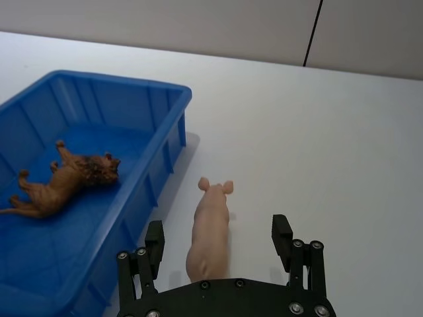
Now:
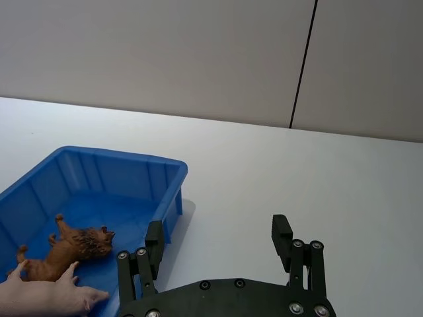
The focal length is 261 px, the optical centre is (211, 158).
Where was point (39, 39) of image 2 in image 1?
out of view
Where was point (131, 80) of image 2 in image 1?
[131, 11]
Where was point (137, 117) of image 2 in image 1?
[138, 54]
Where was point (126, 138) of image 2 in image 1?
[127, 73]
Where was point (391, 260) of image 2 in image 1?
[407, 195]
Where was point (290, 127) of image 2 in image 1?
[304, 65]
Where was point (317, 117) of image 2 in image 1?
[335, 54]
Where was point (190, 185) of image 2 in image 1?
[195, 119]
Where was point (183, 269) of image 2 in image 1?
[186, 198]
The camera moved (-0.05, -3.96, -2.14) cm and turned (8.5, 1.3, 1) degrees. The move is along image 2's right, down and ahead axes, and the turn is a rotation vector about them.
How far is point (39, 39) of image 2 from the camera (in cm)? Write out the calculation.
Same point in image 1: out of view, so can't triangulate
Depth by eye ≈ 54.5 cm
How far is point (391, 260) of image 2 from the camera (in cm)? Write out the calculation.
Same point in image 1: (407, 195)
Lens distortion: small
Corrected for the turn = (407, 195) rotated by (-8.5, -1.3, -1) degrees = (405, 231)
Shift in y = 231 − 260 = -29 px
Pixels from centre = 231 − 158 = 73 px
Depth = (focal length × move down − pixels from centre × move ahead) / shift = (261 × (-3.96) − 73 × (-2.14)) / (-29) = (-1033.56 − (-156.22)) / (-29) = -877.34 / (-29) = 30.3 cm
